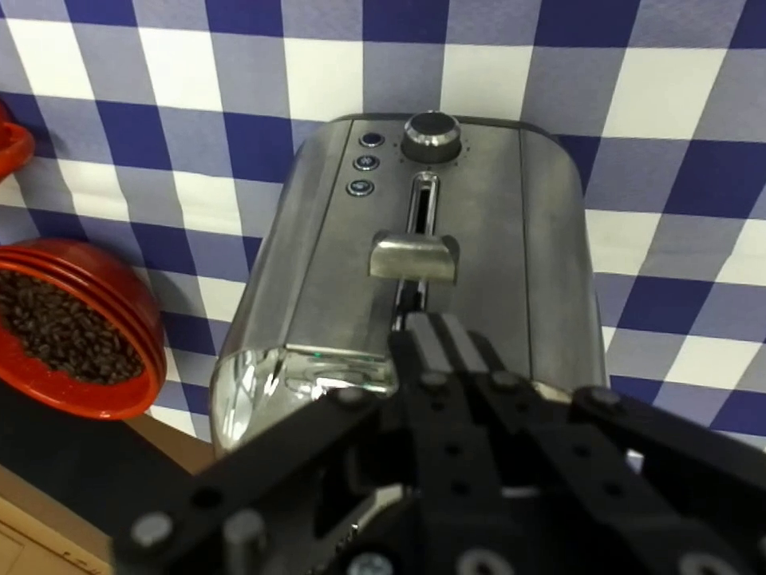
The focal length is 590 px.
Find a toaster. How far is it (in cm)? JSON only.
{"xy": [431, 218], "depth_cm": 23.5}
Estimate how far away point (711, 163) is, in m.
0.28
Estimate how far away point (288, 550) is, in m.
0.10
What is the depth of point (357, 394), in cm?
12.0
